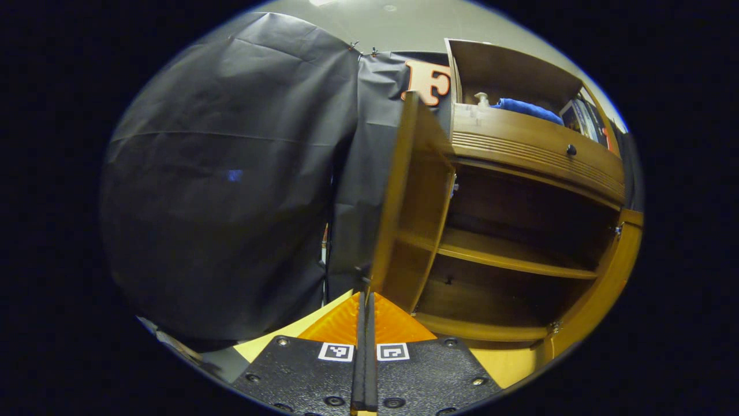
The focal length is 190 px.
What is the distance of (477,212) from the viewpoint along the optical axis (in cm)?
60.8

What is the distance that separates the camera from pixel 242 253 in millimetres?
430

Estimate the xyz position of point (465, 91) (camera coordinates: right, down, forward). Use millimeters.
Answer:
(429, -606, 592)

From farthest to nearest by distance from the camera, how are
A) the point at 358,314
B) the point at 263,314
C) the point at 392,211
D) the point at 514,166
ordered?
the point at 263,314 > the point at 514,166 > the point at 392,211 > the point at 358,314

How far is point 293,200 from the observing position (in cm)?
50.3

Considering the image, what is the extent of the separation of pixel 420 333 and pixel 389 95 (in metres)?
0.879

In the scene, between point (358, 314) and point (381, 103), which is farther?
point (381, 103)

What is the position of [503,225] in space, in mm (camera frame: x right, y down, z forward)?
(493, 66, 553)

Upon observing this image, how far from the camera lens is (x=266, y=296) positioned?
565mm

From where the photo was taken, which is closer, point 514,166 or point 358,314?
point 358,314

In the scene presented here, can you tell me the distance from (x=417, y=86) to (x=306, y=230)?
33.07 inches

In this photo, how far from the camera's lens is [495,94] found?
513 millimetres

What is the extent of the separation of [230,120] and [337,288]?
834 millimetres

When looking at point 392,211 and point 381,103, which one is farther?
point 381,103

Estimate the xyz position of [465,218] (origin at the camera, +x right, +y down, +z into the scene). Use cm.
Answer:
(36.3, 4.0, 63.8)

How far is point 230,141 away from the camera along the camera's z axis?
312 mm

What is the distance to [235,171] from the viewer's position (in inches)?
13.61

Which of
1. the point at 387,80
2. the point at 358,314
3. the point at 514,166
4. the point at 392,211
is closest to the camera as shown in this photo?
the point at 358,314

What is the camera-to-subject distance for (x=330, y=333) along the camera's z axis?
0.078 metres

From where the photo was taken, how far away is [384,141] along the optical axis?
2.158 ft

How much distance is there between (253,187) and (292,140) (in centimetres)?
18.1

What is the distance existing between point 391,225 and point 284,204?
0.432 meters

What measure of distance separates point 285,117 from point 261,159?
0.152 meters
